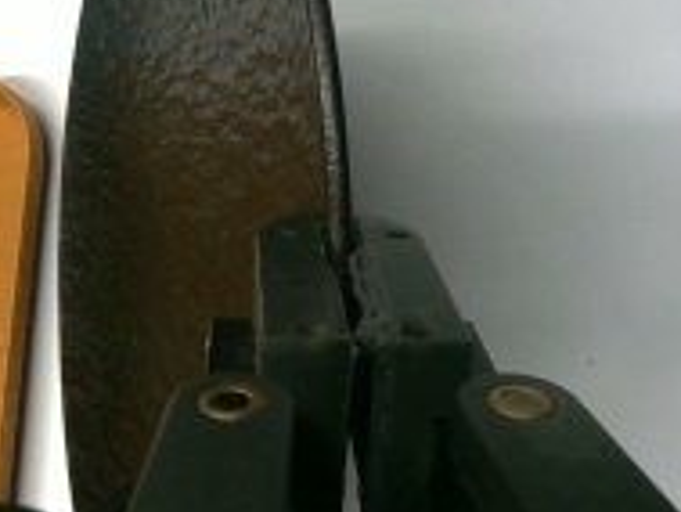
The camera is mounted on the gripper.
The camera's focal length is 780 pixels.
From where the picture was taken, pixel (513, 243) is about 21.0 centimeters away.
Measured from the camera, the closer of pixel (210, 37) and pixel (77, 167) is pixel (210, 37).
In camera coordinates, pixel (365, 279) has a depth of 9.4 centimeters.
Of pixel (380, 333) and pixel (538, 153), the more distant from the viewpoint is pixel (538, 153).
